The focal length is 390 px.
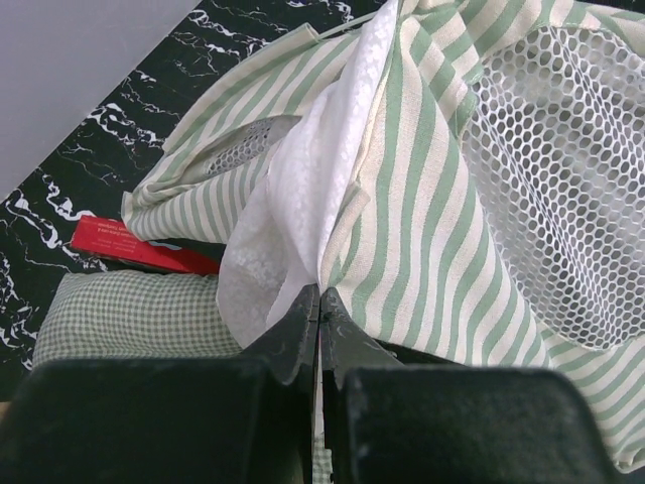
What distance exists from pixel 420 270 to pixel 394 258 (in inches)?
0.65

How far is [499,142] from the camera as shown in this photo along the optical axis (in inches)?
7.65

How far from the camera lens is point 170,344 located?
1.163ft

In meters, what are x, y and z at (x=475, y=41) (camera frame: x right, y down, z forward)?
(0.072, -0.097, 0.186)

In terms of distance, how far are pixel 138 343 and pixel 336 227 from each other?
0.285 metres

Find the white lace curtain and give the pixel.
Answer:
[302, 202]

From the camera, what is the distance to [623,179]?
20.5cm

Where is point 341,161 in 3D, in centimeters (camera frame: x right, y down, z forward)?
(0.7, -3.3, 15.3)

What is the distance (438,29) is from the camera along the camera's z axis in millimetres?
176

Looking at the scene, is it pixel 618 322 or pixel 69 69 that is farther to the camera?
pixel 69 69

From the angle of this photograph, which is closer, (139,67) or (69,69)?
(69,69)

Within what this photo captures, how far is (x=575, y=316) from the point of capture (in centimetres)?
21.6

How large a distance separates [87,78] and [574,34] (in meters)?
0.568

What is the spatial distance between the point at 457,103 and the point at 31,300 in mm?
516

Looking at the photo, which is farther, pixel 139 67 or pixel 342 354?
pixel 139 67

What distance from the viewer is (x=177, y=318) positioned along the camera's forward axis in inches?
13.86

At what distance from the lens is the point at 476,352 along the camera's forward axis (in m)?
0.196

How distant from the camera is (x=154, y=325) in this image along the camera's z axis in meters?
0.354
